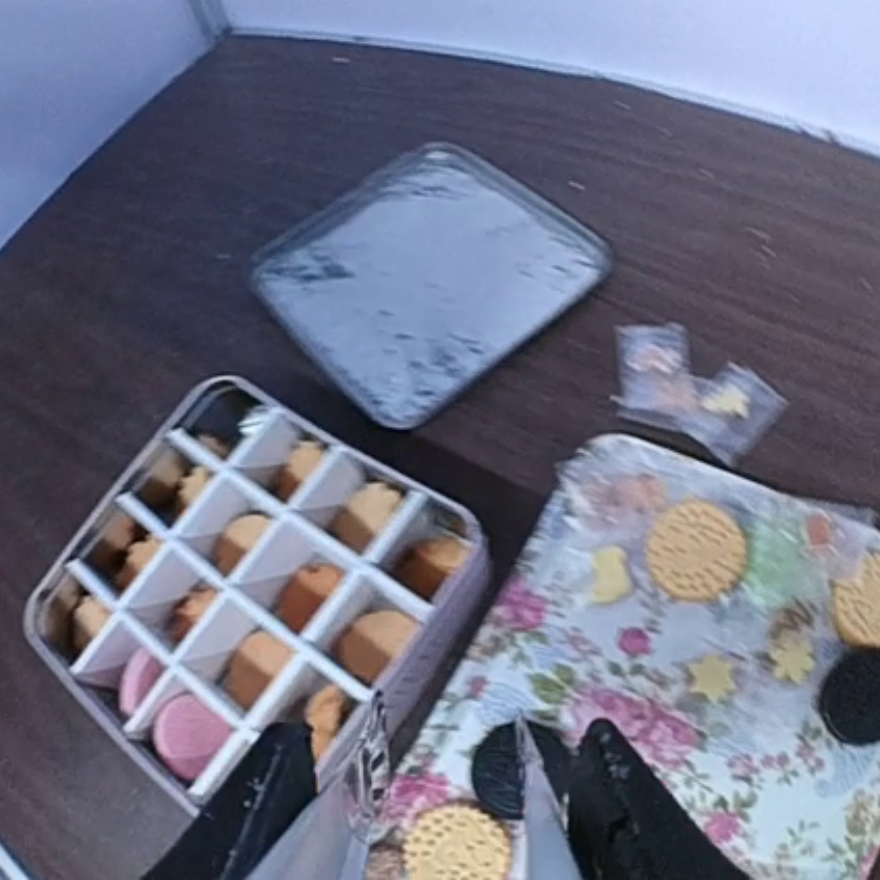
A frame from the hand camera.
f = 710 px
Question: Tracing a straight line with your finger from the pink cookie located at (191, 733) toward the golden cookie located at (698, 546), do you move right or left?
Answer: Right.

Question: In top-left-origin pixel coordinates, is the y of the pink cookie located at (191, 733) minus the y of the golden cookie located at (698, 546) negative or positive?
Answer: Positive.

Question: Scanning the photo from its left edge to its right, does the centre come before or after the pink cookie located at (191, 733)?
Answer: After.

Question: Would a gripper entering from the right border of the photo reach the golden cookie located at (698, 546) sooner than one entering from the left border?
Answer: Yes.

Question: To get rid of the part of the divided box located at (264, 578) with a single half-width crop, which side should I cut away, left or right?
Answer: Left.

